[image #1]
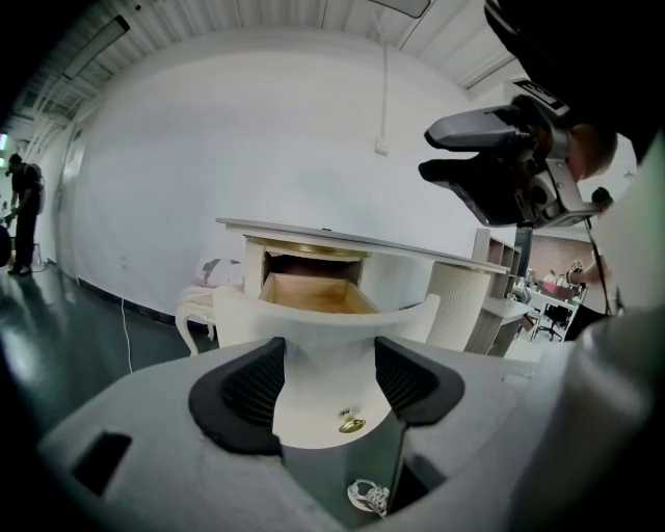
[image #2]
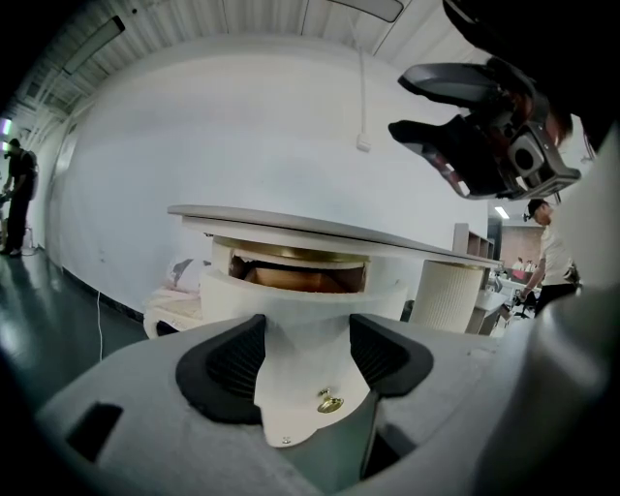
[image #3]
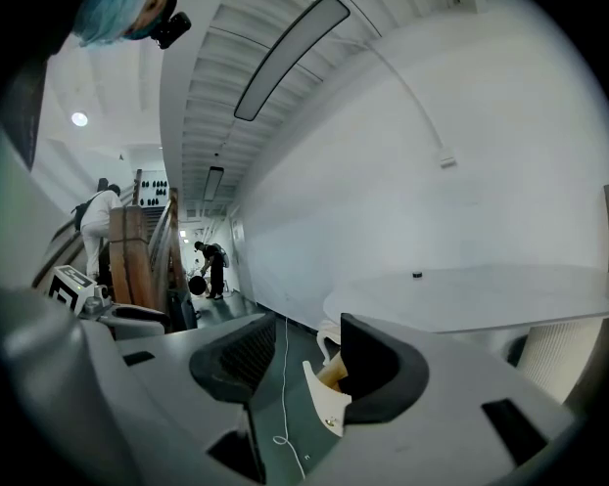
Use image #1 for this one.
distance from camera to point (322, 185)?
The depth is 0.800 m.
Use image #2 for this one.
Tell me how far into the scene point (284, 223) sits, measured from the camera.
Approximately 0.111 m.
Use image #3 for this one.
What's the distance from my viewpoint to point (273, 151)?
1.746 m, roughly.
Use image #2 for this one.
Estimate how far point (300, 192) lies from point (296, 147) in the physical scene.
I'd say 0.253 m.
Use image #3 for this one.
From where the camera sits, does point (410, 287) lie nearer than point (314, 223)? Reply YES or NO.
YES.
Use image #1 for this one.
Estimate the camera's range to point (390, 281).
About 0.970 m from the camera.
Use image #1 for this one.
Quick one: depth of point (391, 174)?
It's 0.852 m away.
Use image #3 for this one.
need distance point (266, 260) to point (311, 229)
roughly 1.075 m
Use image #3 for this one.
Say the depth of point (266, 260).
2.153 m, roughly.
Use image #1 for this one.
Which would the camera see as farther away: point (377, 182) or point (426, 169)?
That would be point (377, 182).
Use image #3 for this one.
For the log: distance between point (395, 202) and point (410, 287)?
My estimate is 0.509 m.
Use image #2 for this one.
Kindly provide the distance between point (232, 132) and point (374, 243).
Approximately 0.922 m.
